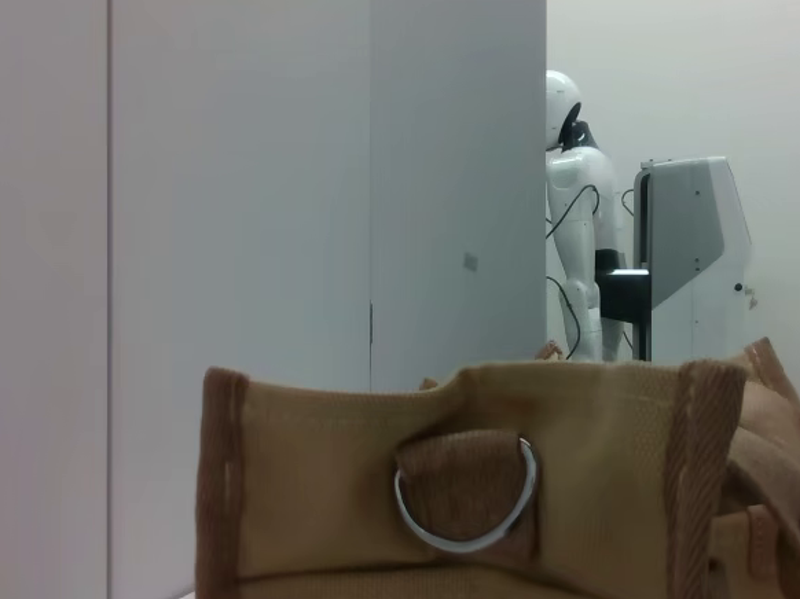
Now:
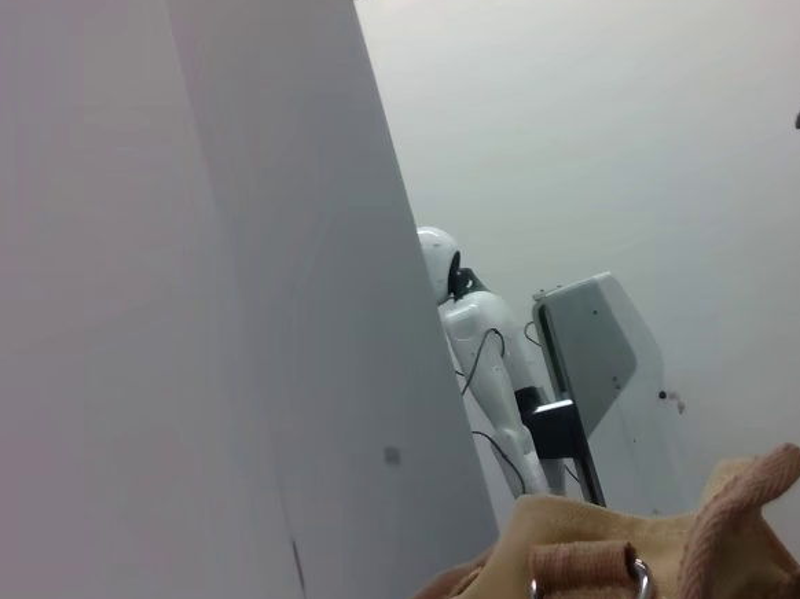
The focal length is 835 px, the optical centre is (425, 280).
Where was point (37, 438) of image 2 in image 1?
[193, 154]
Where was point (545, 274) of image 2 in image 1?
[659, 146]
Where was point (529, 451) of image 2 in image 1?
[594, 307]
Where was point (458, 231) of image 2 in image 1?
[583, 85]
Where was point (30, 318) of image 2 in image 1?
[203, 52]
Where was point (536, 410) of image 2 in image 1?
[612, 272]
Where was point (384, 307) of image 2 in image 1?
[495, 130]
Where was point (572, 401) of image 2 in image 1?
[648, 272]
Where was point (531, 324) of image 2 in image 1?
[630, 192]
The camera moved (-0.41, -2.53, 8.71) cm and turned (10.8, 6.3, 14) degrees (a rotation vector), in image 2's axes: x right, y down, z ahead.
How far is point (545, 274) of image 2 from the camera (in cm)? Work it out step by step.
Match in image 1: (659, 146)
Lens distortion: small
With the camera's turn undone = (659, 146) rotated by (-10.8, -6.3, -14) degrees = (541, 265)
Disparity in y = 265 - 274 = -9 px, too small to triangulate
Depth by eye: about 270.2 cm
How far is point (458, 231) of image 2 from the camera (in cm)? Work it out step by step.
Match in image 1: (583, 85)
Lens distortion: small
With the camera's turn undone = (583, 85) rotated by (-10.8, -6.3, -14) degrees = (456, 226)
Disparity in y = 226 - 231 = -5 px, too small to triangulate
Depth by eye: about 283.5 cm
